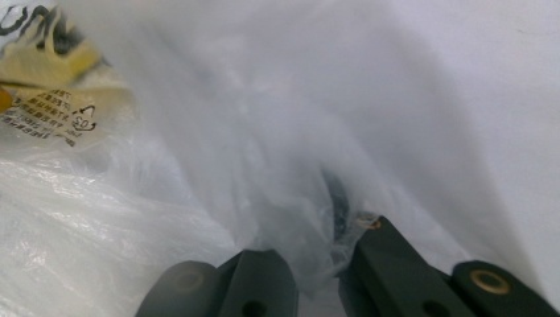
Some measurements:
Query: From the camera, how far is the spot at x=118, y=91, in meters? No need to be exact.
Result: 0.16 m
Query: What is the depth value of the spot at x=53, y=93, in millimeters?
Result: 161 mm
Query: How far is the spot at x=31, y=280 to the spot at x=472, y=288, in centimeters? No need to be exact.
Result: 12 cm
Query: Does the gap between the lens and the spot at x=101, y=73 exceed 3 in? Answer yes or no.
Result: Yes
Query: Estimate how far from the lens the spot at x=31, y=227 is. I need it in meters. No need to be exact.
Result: 0.10 m
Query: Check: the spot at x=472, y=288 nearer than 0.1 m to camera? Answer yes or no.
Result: Yes
